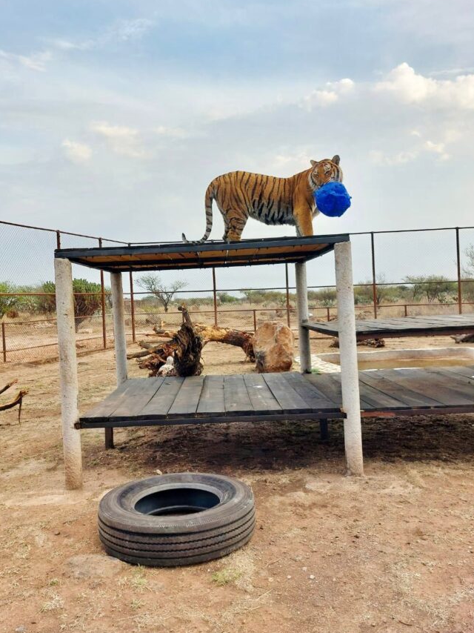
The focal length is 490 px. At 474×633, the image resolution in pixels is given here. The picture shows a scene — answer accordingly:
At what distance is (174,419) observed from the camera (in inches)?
166

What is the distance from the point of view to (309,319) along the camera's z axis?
682 centimetres

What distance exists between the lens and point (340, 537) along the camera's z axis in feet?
10.3

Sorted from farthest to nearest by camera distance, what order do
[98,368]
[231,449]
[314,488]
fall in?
[98,368] → [231,449] → [314,488]

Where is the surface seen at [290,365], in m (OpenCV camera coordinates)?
(1.02, 0.92, 9.39)

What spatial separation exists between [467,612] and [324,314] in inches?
1019

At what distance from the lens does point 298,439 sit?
5.51 metres

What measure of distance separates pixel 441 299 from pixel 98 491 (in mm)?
25235

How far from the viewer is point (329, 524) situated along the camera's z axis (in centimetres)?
334

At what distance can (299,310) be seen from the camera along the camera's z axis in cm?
647

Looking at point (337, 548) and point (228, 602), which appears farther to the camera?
point (337, 548)

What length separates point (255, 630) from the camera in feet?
7.40

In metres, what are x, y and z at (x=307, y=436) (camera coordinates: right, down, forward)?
(0.80, 1.37, 5.61)

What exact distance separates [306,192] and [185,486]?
3.38 meters

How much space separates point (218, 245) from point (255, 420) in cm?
155

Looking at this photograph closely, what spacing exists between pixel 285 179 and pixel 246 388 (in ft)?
8.11

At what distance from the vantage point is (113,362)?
11925 mm

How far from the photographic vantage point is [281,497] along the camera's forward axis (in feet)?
12.5

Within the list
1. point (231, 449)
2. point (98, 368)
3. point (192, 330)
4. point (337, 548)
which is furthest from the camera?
point (98, 368)

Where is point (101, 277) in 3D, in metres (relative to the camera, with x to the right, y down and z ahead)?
(-3.51, -1.01, 12.52)

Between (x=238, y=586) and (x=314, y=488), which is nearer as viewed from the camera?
(x=238, y=586)

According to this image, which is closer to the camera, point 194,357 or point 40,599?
point 40,599

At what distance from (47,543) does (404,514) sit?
240 cm
